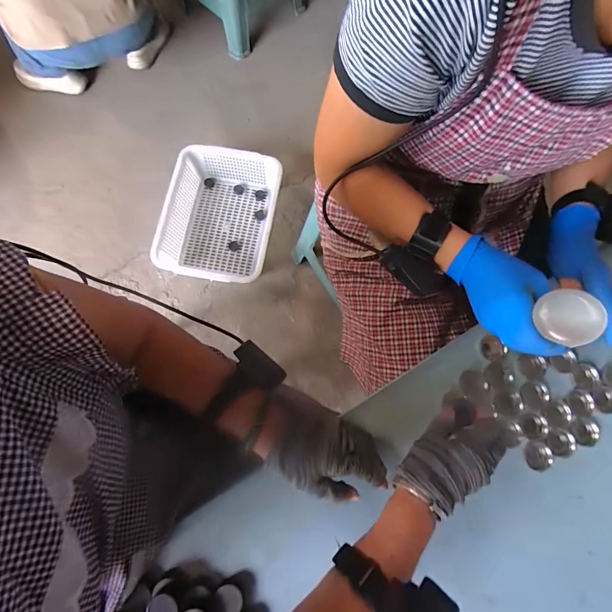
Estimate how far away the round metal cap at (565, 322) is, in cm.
33.7
